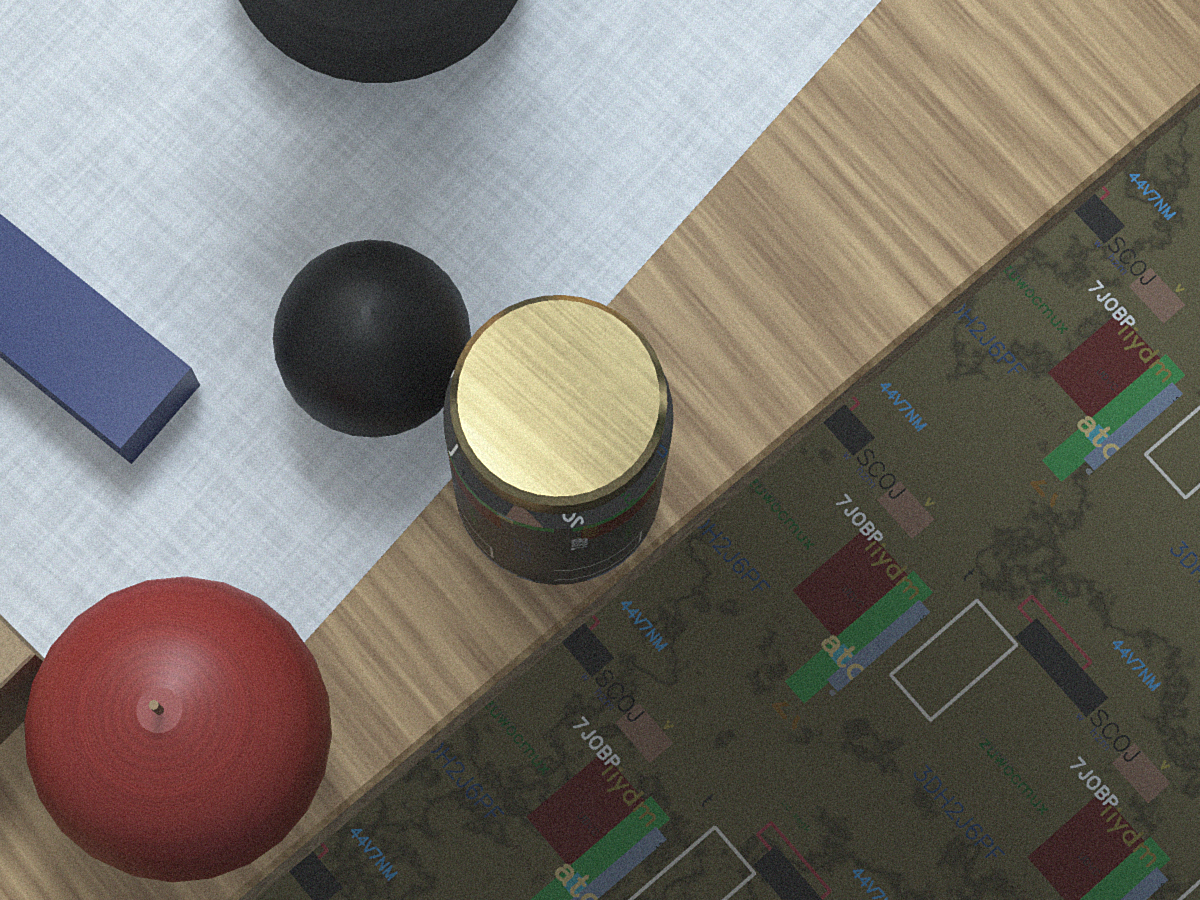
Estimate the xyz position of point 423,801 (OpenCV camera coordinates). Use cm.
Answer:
(-10.6, 21.2, 162.0)

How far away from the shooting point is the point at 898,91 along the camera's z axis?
0.82 meters

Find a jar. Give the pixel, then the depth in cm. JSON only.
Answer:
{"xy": [558, 438], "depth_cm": 68.3}

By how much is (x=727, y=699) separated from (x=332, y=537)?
87.4 centimetres

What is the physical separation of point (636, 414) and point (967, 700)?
3.252 feet

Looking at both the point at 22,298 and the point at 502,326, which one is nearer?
the point at 502,326

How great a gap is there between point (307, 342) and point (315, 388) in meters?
0.01

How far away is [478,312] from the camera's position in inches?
31.61

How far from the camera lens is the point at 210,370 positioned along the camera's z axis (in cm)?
79.7

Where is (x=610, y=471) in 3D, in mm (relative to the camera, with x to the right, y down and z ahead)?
(3, 5, 682)

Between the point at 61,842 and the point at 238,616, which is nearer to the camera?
the point at 238,616

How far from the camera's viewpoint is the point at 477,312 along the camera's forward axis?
803 millimetres

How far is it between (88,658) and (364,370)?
0.361ft

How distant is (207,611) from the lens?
2.344ft

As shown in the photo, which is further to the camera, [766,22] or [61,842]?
[766,22]

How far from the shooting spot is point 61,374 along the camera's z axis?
775mm

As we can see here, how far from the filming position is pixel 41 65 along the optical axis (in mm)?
818

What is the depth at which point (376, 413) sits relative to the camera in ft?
2.47
